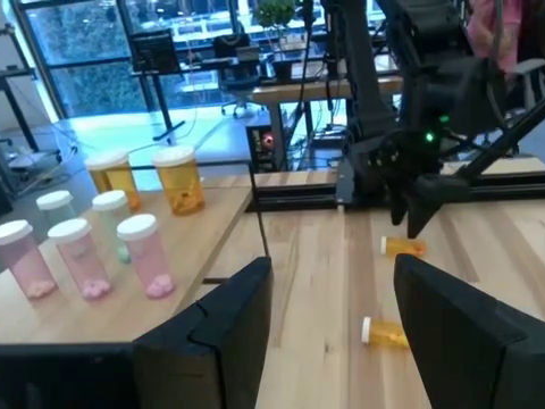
Q: If a sheet were pulled sideways across the picture so it covered the pink translucent pill bottle near column 69, row 233 before the small orange bottle near column 382, row 333, which side would it come from, right or left?
A: Left
Q: To spot the small orange bottle near column 382, row 333 near the beginning of an edge-to-edge sweep of the photo, should the sweep begin at the right or left edge?
A: Right
Q: If a printer prints this photo starting from its bottom edge, which of the pink translucent pill bottle near column 69, row 233 or the small orange bottle near column 382, row 333 gets printed first?
A: The small orange bottle
Q: Which of the pink translucent pill bottle near column 69, row 233 or the small orange bottle near column 382, row 333 survives longer if the picture is cropped downward from its top?
A: The small orange bottle
Q: Which side of centre would the white cap near column 14, row 231 appear on in a copy of this photo wrongly mirrored left-to-right once, left or right?
A: Right
